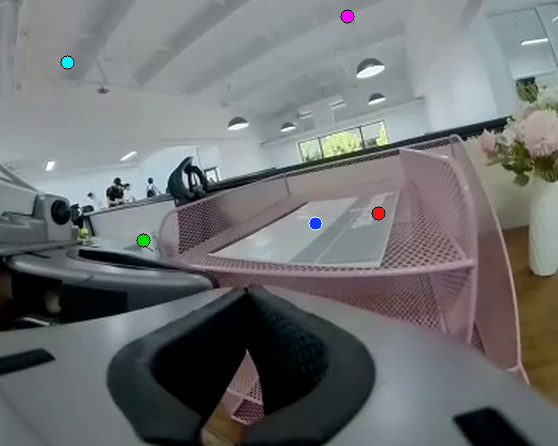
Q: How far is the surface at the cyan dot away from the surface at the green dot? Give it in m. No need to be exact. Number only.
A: 3.8
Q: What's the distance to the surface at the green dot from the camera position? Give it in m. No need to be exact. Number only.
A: 1.3
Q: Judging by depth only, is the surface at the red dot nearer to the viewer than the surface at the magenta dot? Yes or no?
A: Yes.
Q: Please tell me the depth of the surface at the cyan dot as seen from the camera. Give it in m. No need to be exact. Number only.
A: 2.0
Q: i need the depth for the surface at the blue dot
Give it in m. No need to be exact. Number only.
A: 0.2
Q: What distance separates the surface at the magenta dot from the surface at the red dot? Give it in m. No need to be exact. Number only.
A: 4.5
